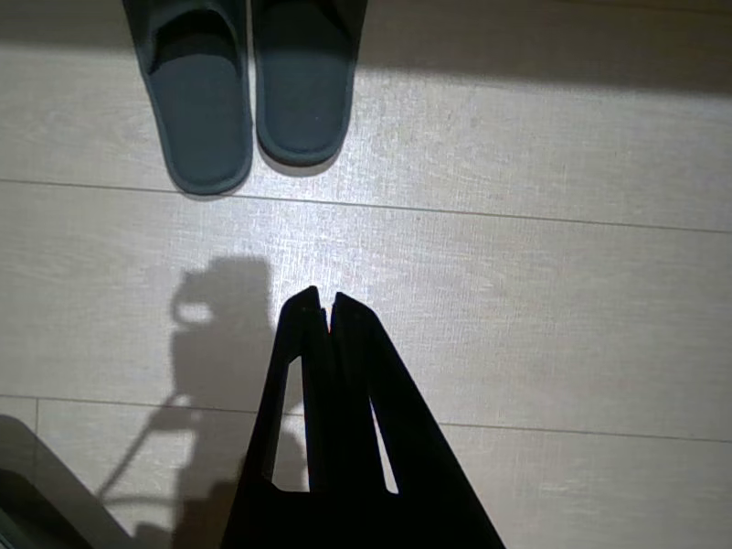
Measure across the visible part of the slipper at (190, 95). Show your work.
Real size ≈ 8.6 cm
Edges: (150, 98), (247, 93)
Apparent size = √((247 - 150)² + (98 - 93)²) = 97 px
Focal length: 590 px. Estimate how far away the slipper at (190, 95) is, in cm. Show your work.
Depth = focal length × real size / apparent size = 590 × 8.6 / 97 = 52.3 cm
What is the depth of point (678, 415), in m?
0.549
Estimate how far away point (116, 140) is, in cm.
53.0
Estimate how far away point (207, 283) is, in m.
0.539
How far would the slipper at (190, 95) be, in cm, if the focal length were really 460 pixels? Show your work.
Depth = focal length × real size / apparent size = 460 × 8.6 / 97 = 40.8 cm
